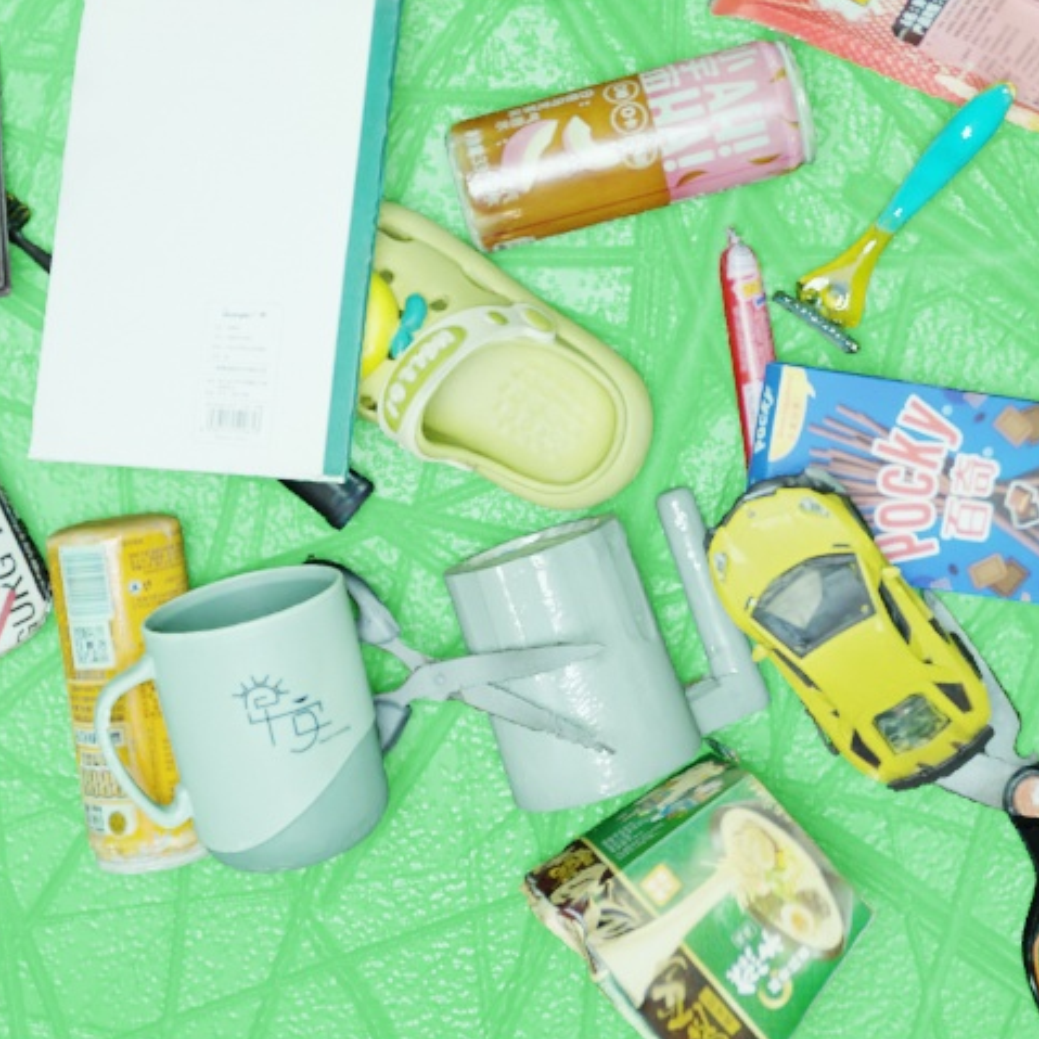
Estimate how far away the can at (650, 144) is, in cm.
82.9
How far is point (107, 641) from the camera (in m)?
0.82
